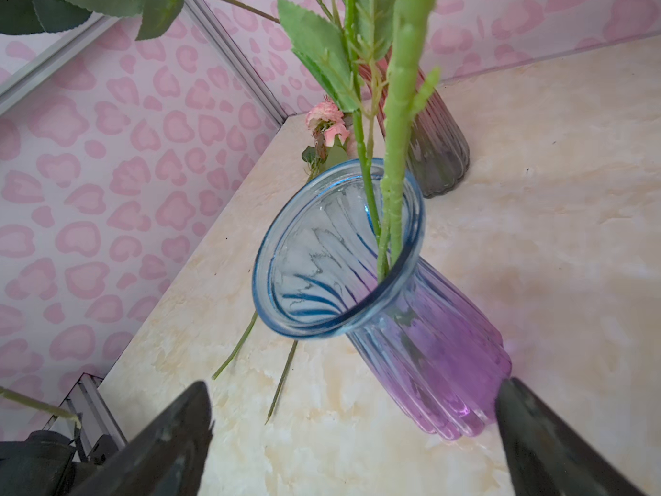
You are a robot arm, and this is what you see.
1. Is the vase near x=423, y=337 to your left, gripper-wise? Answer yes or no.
no
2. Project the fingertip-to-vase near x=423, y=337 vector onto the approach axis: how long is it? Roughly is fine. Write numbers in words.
eight centimetres
